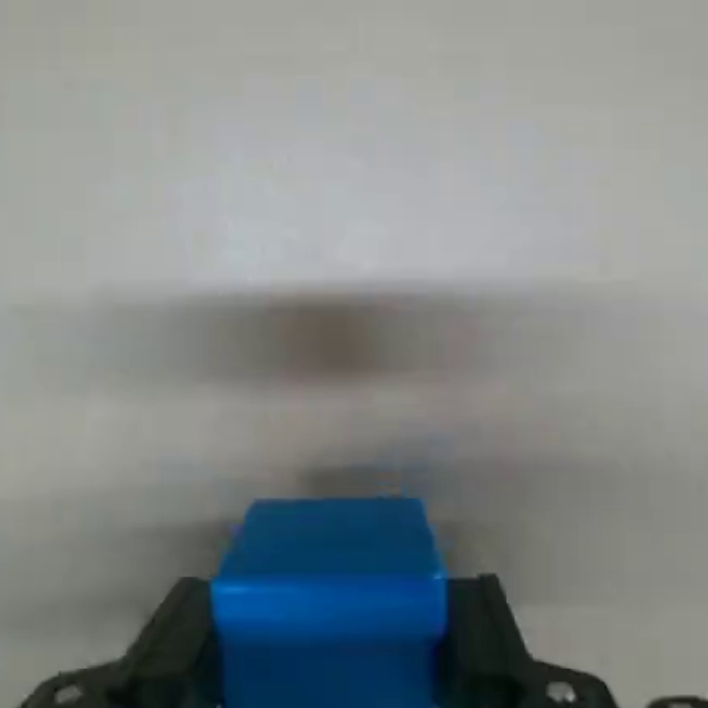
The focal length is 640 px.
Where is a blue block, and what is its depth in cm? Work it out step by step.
Pixel: (330, 589)
Edge pixels: (221, 644), (439, 638)
Size in pixels = √((439 - 221)² + (644 - 638)²) = 218 px
Real size ≈ 4.2 cm
Distance = focal length · real size / size in pixels = 640 · 4.2 / 218 = 12.3 cm
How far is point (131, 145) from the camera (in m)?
0.20
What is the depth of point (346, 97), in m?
0.20
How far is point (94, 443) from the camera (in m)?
0.21
